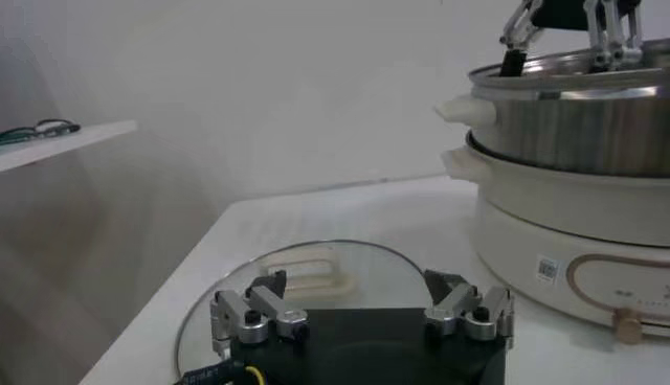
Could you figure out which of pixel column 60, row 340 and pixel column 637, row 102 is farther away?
Probably pixel column 60, row 340.
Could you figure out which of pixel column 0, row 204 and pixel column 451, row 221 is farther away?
Probably pixel column 0, row 204.
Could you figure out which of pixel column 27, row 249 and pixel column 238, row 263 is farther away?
Probably pixel column 27, row 249.
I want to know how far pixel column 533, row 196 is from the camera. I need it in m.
It's roughly 0.301m from the lens.
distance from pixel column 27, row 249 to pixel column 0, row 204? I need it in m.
Roughly 0.122m in a straight line.
